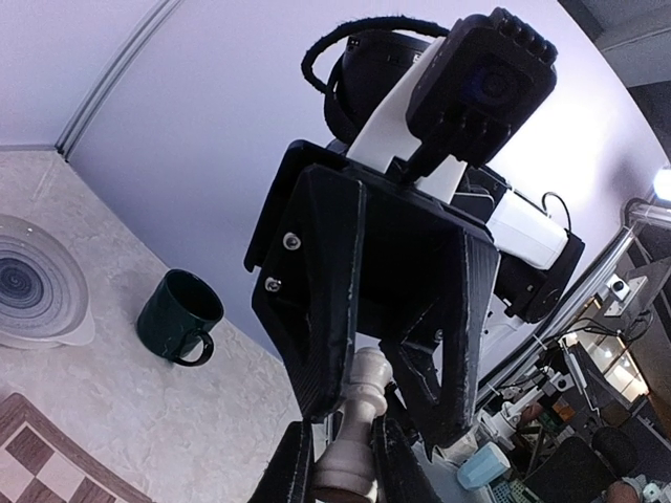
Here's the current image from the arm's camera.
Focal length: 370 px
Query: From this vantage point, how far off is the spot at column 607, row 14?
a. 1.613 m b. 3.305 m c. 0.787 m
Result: a
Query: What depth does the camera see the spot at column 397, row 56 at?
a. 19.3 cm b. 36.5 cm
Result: a
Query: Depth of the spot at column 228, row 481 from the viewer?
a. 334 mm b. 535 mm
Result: a
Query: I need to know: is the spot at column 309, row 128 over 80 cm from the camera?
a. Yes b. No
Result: b
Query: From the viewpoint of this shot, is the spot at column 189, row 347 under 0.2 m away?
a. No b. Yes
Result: a
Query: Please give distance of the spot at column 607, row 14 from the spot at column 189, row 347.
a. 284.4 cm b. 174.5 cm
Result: a
